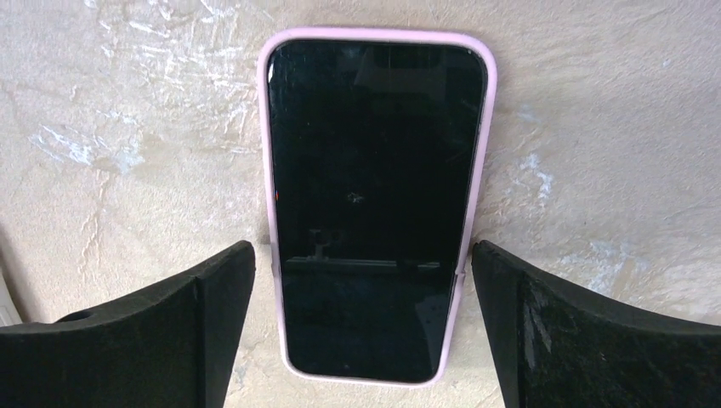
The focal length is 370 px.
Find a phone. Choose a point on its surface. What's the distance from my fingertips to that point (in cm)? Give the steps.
Where the fingertips would meet: pixel (363, 247), depth ≈ 15.0 cm
Phone: pixel (377, 95), depth ≈ 11.8 cm
Forward = object depth - fingertip depth = 11.8 - 15.0 = -3.2 cm
Right of the fingertips ≈ 0.5 cm
Down from the fingertips ≈ -5.2 cm
Total distance = √(forward² + right² + down²) = √((-3.2)² + 0.5² + (-5.2)²) = 6.1 cm
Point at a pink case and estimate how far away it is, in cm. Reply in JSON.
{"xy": [311, 33], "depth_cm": 11.1}
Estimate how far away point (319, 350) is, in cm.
16.7
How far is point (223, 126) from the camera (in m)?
0.14
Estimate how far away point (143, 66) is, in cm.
12.9
